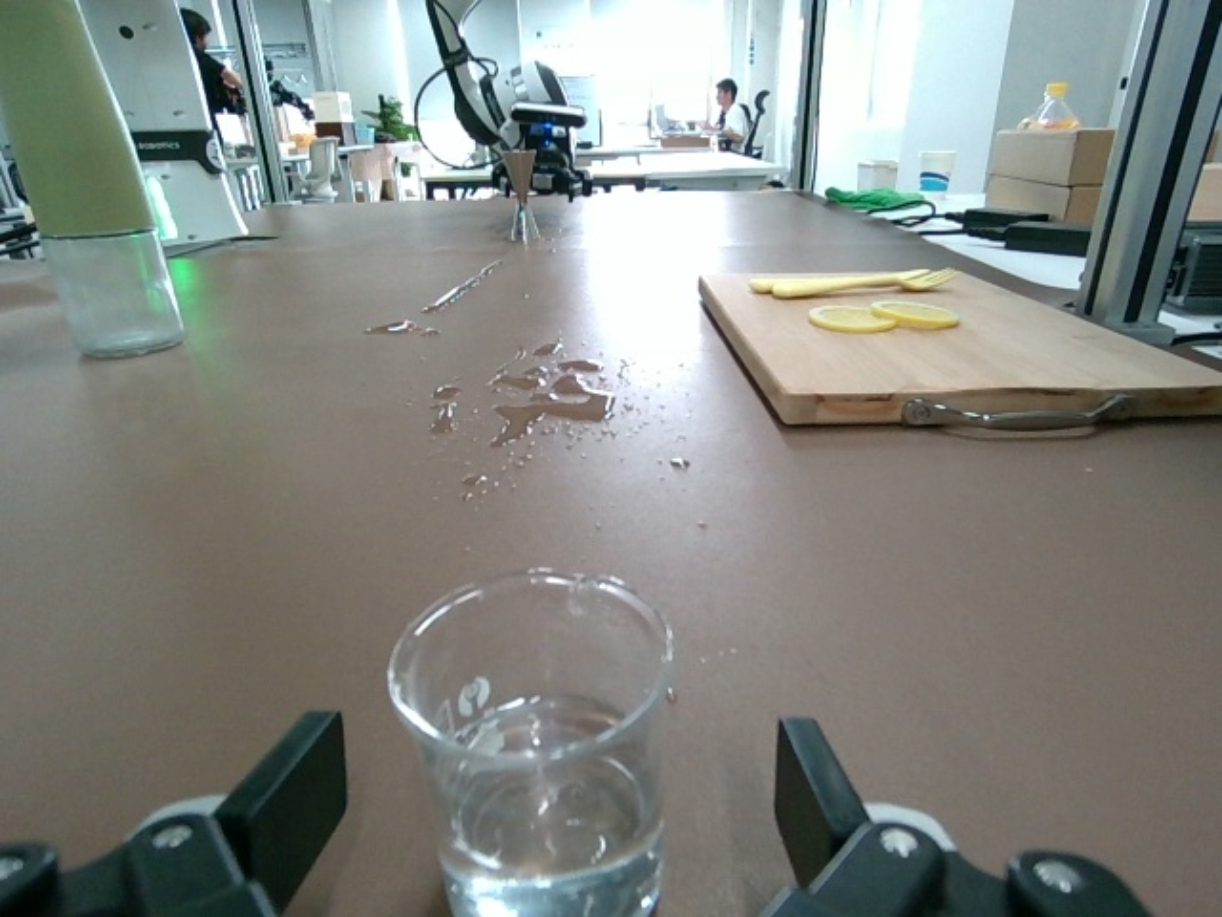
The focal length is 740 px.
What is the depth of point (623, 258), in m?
0.862
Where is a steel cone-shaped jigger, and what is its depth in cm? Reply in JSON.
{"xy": [520, 163], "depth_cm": 97.6}
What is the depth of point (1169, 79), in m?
0.460
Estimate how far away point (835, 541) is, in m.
0.274
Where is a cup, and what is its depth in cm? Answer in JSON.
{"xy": [531, 677], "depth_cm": 20.9}
